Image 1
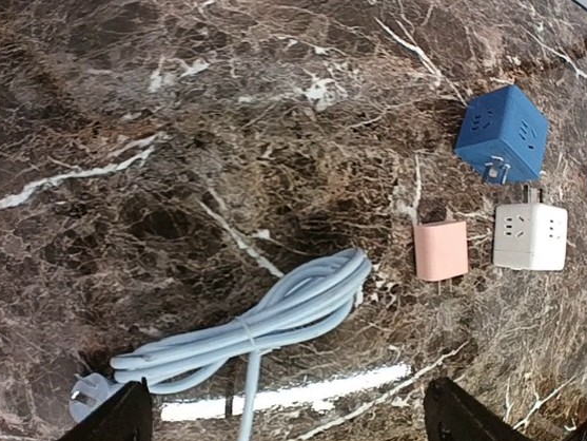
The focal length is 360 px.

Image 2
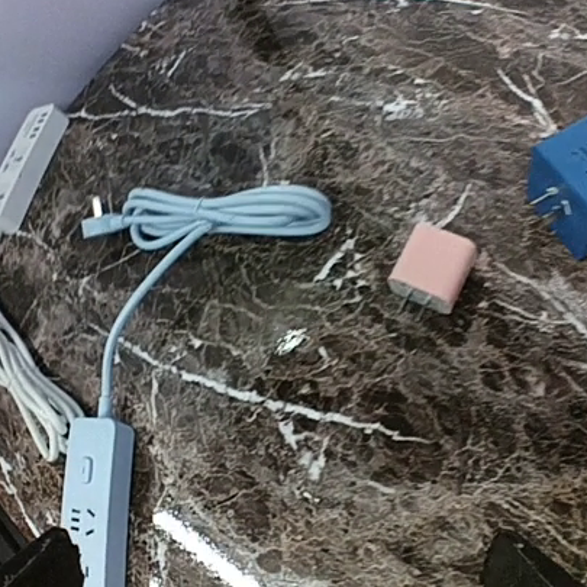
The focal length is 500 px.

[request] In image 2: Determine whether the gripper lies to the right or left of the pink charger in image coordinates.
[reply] left
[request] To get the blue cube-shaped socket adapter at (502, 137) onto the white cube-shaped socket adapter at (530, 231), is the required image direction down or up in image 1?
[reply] down
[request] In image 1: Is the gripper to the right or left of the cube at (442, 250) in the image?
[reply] left
